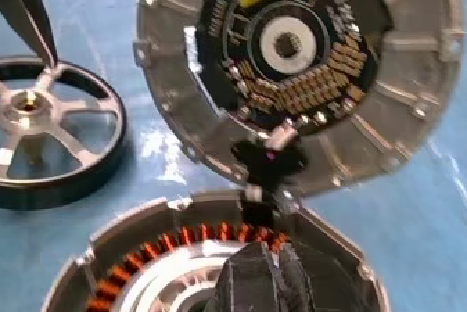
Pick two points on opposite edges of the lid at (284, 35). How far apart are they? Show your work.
Actual size ≈ 9.1 cm
Edge pixels: (139, 35), (463, 35)
Apparent size = 463 - 139 = 324 px
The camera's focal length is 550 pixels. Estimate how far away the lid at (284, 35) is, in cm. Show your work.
Distance = focal length · actual size / apparent size = 550 · 9.1 / 324 = 15.4 cm
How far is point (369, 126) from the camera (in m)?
0.153
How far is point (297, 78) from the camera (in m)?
0.158
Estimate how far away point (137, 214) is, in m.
0.177
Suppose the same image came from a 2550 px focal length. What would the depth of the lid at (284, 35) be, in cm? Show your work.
Distance = focal length · actual size / apparent size = 2550 · 9.1 / 324 = 71.6 cm
